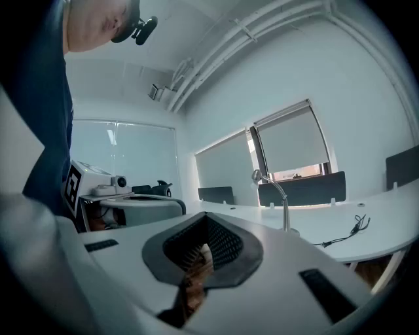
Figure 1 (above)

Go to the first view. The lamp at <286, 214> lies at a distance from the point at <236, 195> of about 1.03 metres.
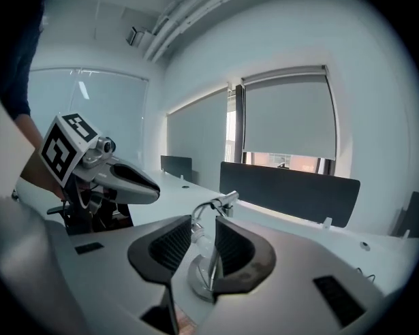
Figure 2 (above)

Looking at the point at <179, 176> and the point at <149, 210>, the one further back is the point at <179, 176>.
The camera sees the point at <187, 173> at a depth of 1.04 metres.
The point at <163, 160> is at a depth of 1.42 metres.
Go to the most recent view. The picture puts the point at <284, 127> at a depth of 0.63 metres.
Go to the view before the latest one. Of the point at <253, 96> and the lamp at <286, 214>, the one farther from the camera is the point at <253, 96>.
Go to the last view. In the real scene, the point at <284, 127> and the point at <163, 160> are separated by 1.46 metres, point to point.
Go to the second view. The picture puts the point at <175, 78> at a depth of 1.23 metres.
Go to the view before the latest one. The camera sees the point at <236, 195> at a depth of 1.40 metres.
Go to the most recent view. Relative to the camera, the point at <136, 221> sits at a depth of 0.39 metres.
